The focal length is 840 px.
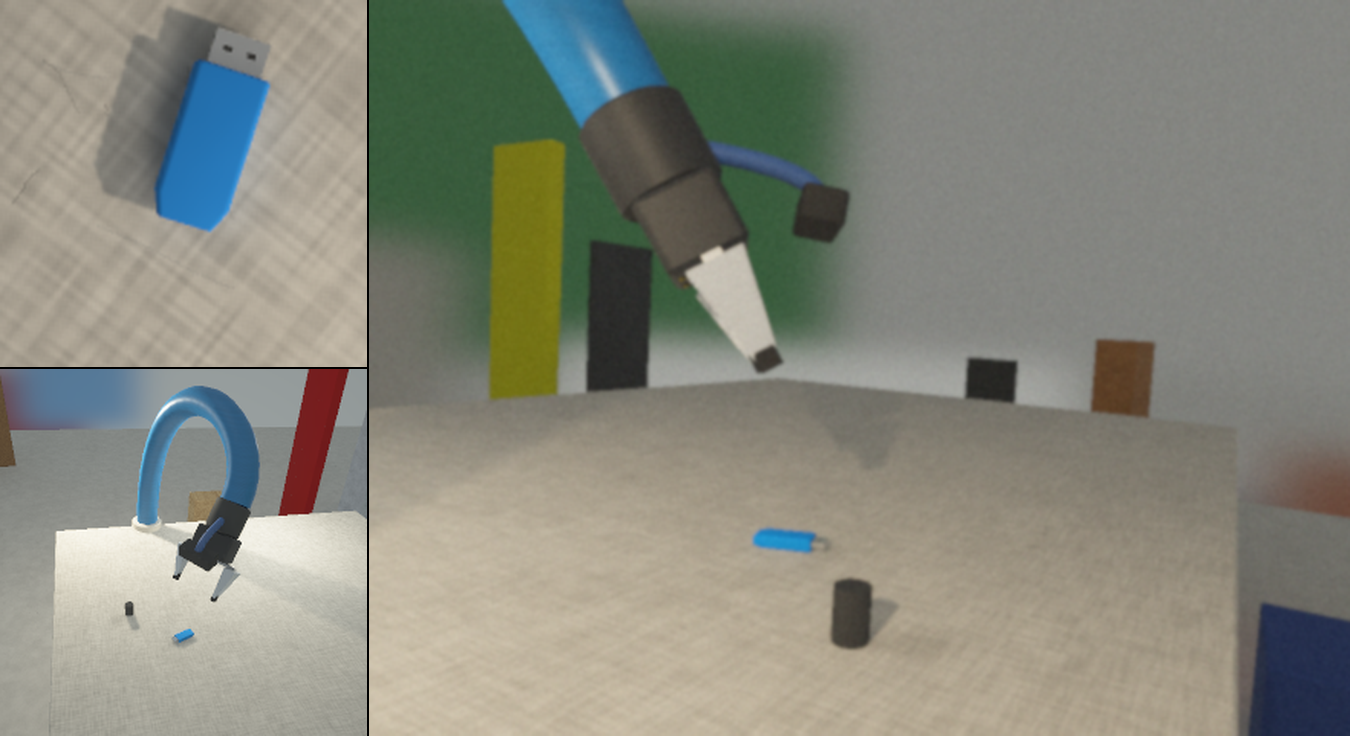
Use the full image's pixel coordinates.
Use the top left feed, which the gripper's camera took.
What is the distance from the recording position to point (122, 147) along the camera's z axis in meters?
0.21

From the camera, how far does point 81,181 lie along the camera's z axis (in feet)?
0.71

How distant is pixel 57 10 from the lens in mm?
210

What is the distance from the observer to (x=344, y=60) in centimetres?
21.8

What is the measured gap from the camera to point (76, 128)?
214 millimetres

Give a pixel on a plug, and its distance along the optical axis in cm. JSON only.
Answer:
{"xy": [214, 131], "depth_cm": 20.8}

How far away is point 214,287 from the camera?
221mm

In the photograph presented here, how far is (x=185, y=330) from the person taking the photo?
0.22 meters

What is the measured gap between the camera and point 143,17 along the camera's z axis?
0.696ft
